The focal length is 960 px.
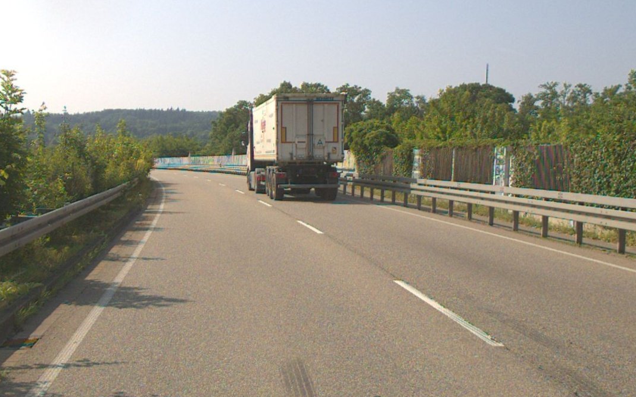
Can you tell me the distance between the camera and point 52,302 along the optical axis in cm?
1046

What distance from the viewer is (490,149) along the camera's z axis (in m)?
34.8

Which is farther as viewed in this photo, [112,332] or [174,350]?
[112,332]

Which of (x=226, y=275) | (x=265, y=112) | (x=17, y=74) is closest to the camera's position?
(x=17, y=74)

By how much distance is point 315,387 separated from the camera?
6.73 metres

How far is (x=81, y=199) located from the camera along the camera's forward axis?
746 inches

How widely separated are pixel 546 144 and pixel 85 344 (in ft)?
77.2

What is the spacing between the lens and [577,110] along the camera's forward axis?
1276 inches

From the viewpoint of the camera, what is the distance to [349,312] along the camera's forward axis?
10078mm

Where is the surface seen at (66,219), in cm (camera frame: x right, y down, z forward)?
(-418, 35, 1580)

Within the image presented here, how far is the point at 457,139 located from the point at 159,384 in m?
32.8

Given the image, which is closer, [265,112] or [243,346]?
[243,346]

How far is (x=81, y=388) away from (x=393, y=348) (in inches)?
109

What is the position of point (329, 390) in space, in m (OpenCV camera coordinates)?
(0.07, 1.24, 6.58)

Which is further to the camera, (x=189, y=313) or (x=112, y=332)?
(x=189, y=313)

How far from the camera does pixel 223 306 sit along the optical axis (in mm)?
10243

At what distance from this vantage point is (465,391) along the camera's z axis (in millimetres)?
6693

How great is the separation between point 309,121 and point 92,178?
47.1 feet

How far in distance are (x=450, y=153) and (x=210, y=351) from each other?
3286 centimetres

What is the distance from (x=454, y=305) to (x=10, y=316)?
4.62m

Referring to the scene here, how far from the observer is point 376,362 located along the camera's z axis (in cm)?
763

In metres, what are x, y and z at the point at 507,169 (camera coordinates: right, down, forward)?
(6.44, -0.97, 33.40)

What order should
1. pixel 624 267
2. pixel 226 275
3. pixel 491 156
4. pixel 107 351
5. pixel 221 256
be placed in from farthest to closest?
pixel 491 156, pixel 221 256, pixel 624 267, pixel 226 275, pixel 107 351
